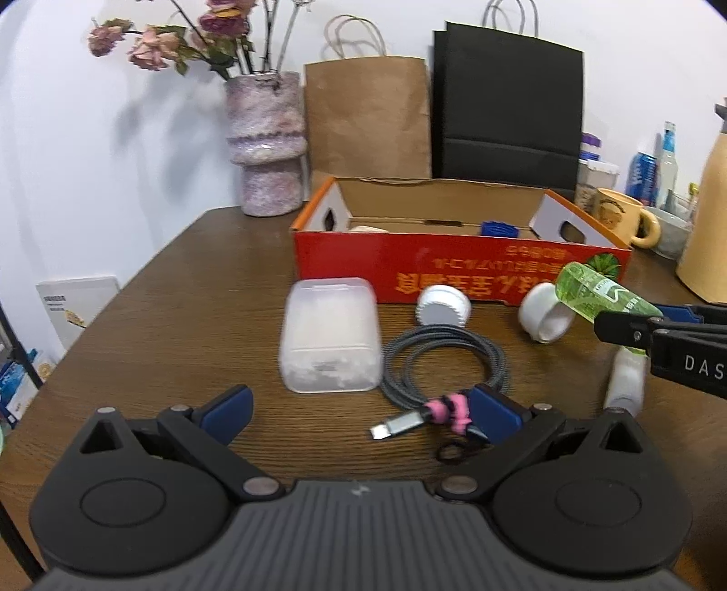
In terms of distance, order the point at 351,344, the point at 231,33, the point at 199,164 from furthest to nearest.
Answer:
the point at 199,164
the point at 231,33
the point at 351,344

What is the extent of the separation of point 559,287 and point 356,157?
0.416 m

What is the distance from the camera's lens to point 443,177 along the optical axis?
0.499 m

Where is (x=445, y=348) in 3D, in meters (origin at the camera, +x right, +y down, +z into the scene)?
(0.064, 0.035, 0.254)

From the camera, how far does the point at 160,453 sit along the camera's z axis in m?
0.080

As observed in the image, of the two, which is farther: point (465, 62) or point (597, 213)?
point (597, 213)

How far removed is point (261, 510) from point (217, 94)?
2.244 feet

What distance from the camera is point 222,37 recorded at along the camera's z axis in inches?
13.09

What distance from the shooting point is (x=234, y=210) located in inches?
22.92

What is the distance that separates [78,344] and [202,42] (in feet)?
1.544

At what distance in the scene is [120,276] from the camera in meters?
0.720

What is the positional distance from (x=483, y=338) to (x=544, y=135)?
0.421m

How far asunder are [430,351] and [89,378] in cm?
29.2

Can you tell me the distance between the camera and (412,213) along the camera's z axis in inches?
18.96

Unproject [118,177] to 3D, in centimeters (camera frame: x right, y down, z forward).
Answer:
(-55.2, -28.5, 58.4)

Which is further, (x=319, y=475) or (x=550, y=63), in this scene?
(x=550, y=63)

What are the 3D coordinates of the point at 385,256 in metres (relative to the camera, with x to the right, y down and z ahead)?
(0.019, -0.038, 0.277)

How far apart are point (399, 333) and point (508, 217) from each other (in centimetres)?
31.8

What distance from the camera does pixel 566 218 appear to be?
38.1 centimetres

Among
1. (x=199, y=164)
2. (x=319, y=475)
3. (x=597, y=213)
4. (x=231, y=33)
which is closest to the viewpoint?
(x=319, y=475)

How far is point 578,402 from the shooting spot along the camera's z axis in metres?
0.196

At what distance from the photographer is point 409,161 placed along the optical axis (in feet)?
1.702

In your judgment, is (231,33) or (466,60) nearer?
(231,33)
